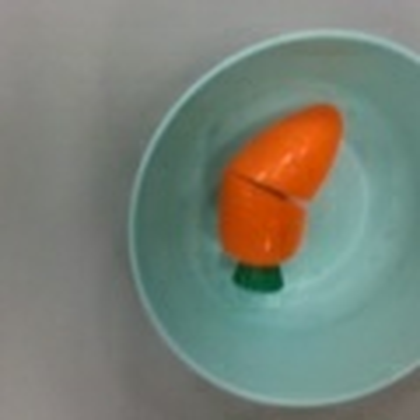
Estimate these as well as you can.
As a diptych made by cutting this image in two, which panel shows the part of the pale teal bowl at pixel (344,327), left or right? Right
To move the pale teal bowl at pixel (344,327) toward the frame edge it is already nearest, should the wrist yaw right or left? Left
